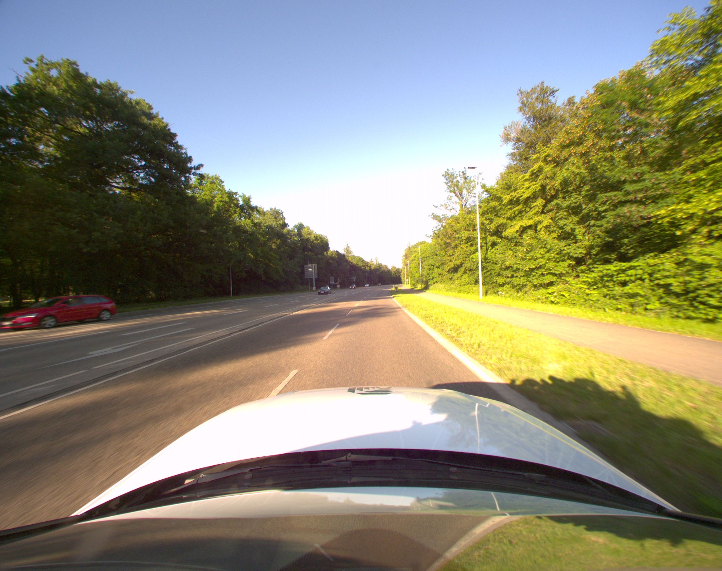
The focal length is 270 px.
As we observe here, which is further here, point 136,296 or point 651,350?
point 136,296

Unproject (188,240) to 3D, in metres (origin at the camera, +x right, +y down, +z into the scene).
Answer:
(-15.27, -3.66, 23.22)

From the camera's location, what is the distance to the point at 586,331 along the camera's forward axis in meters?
7.81

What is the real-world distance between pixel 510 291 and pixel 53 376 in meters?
20.5

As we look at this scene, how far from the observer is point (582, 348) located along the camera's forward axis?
6.23 metres

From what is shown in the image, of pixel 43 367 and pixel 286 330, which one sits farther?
pixel 286 330

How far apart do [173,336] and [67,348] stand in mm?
2341

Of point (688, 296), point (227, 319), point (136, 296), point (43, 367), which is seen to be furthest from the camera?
point (136, 296)

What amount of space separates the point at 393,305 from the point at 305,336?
12.4 metres

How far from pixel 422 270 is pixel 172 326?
153 ft

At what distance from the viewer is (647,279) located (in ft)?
33.6

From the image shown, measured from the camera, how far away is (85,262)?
22381 mm

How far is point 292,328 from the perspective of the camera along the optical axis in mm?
10157

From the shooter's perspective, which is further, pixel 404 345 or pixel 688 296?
pixel 688 296

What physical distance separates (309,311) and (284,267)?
139 ft

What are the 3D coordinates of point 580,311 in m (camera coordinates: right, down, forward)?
(8.51, 1.08, 10.71)

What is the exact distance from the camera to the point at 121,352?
22.0 ft

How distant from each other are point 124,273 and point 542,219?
37483 mm

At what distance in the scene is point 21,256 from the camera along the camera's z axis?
28.0m

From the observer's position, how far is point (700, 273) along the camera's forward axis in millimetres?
7060

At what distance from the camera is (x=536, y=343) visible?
7.04 m

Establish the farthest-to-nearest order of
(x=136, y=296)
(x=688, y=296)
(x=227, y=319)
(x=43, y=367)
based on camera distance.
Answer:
(x=136, y=296) → (x=227, y=319) → (x=688, y=296) → (x=43, y=367)

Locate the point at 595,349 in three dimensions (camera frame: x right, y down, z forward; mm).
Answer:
(5100, 1443, 6004)
